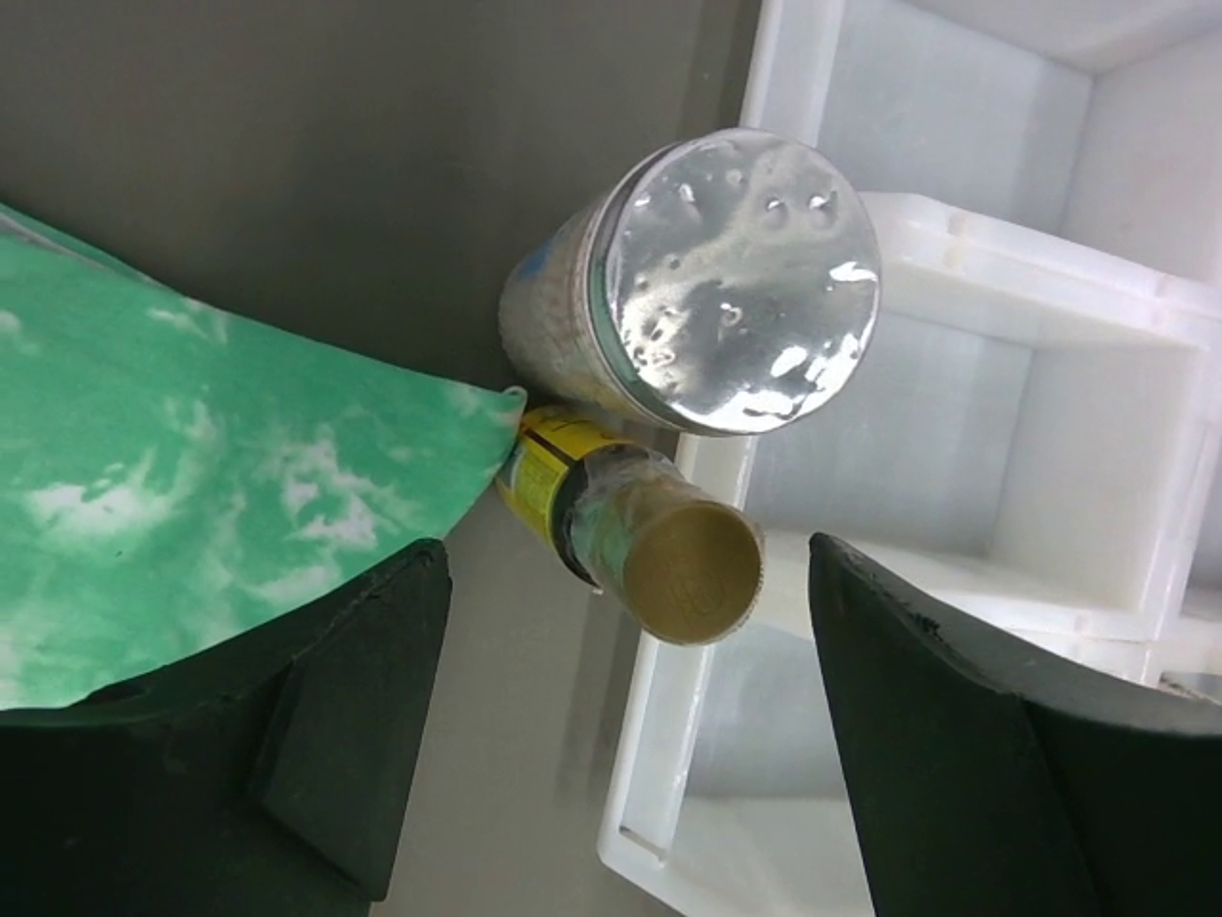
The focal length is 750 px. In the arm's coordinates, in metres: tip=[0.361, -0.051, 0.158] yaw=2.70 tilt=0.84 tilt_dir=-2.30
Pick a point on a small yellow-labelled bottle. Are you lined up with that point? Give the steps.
Small yellow-labelled bottle: at (659, 554)
Going straight down, the gripper lands at: (625, 555)
Gap right in the picture ≈ 0.002 m
Gap up in the picture ≈ 0.002 m
Picture right, in the arm's axes = (cos(yaw), sin(yaw)) = (cos(2.70), sin(2.70)) = (-0.904, 0.427)
Picture up, in the arm's axes = (-sin(yaw), cos(yaw)) = (-0.427, -0.904)
Move = gap right × picture right + gap up × picture up = 0.002 × (-0.904, 0.427) + 0.002 × (-0.427, -0.904) = (-0.003, -0.001) m
Goal = tip + move = (0.361, -0.051) + (-0.003, -0.001) = (0.358, -0.052) m
Length of the move = √((-0.003)² + (-0.001)²) = 0.003 m
Lined up (within 0.02 m)? 0.003 < 0.02, so yes
